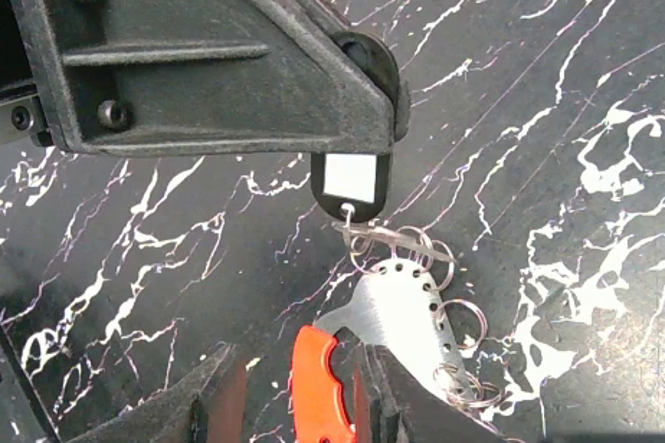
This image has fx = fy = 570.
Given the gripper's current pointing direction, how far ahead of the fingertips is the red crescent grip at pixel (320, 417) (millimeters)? Roughly 45 mm.
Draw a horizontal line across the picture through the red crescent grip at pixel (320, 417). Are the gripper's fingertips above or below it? Above.
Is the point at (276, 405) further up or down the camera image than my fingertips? Down.
